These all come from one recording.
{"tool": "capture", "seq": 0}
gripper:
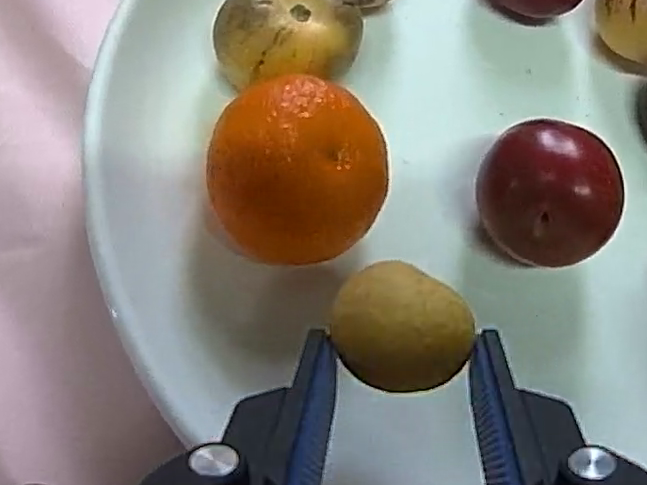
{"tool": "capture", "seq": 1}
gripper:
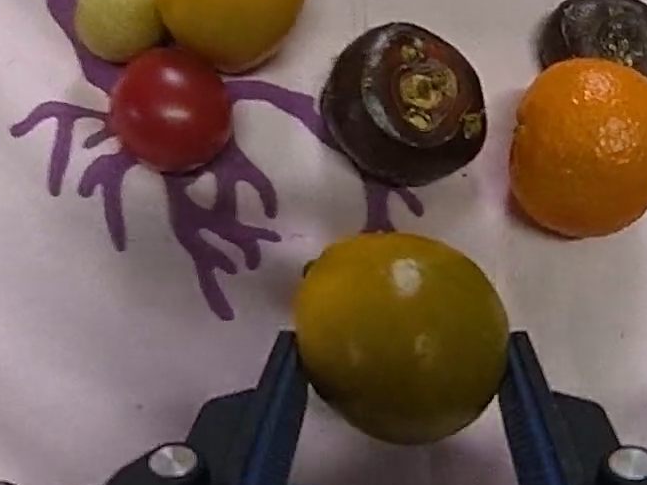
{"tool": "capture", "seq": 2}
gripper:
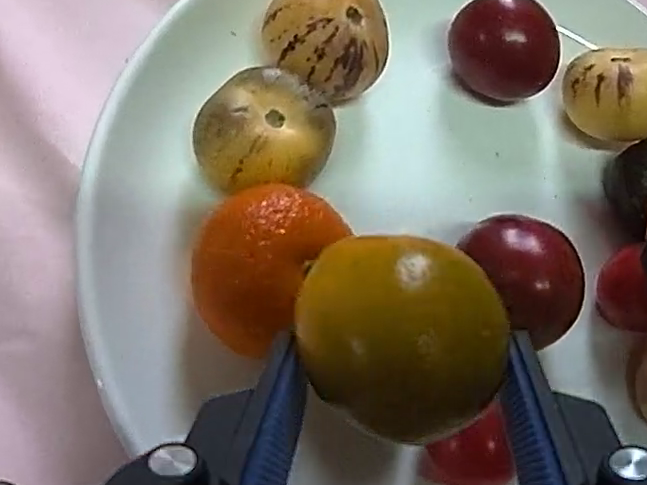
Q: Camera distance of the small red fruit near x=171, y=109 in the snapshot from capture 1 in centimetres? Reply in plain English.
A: I'd say 13.7 centimeters.
